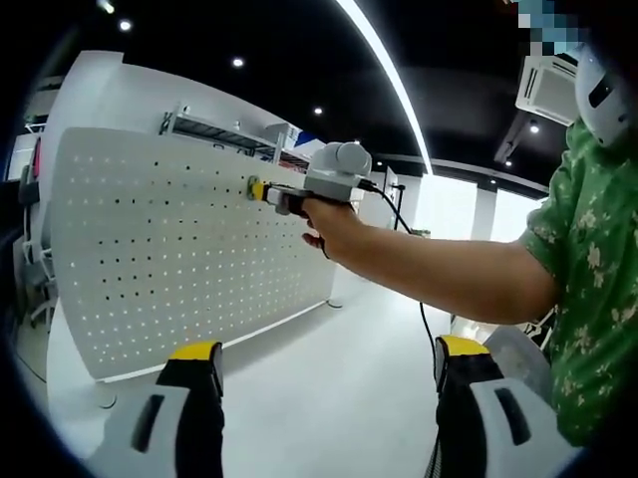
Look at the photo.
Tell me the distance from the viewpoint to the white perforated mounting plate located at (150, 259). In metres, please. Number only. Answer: 0.22
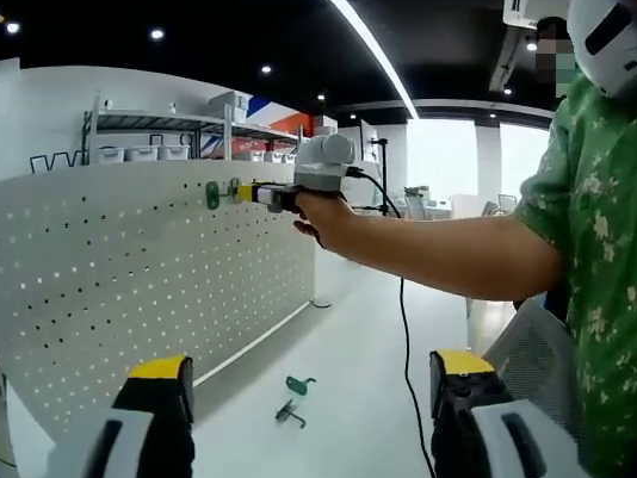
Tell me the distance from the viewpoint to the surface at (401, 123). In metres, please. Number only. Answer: 5.33
